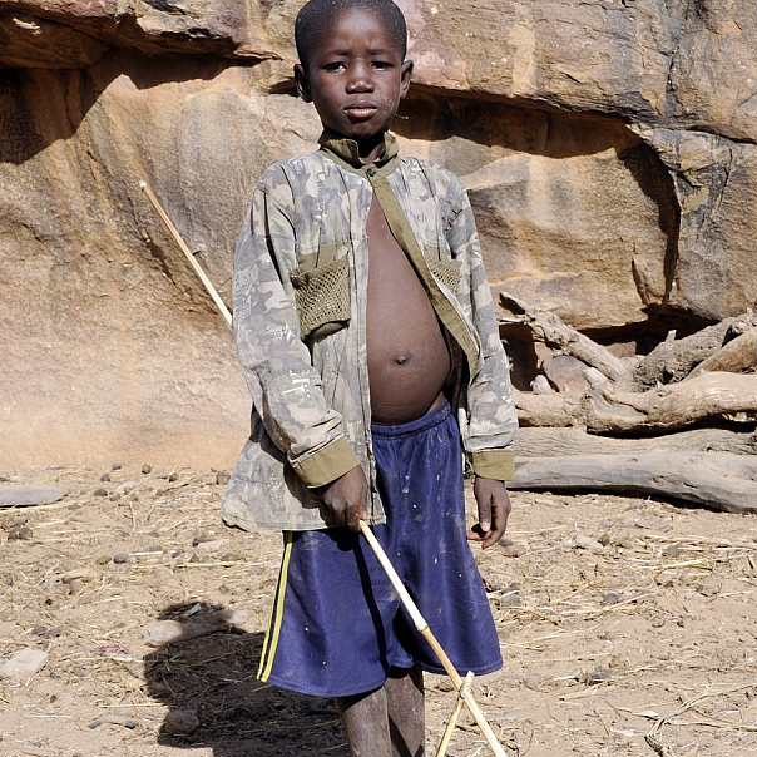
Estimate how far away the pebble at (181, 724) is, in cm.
339.5
